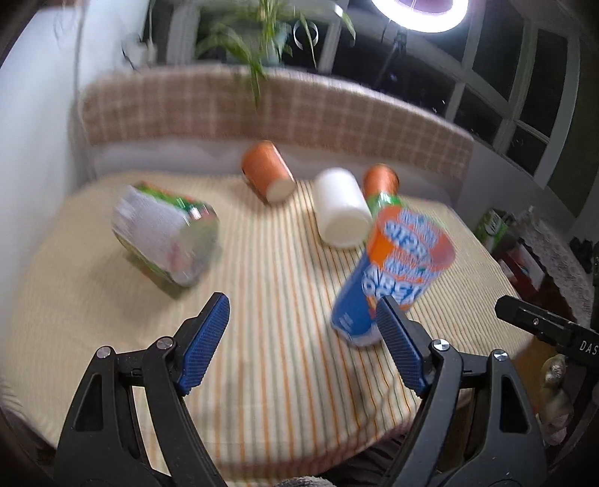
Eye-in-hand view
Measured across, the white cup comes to 67 mm.
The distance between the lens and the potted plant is 259 mm.
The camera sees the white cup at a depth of 270 mm.
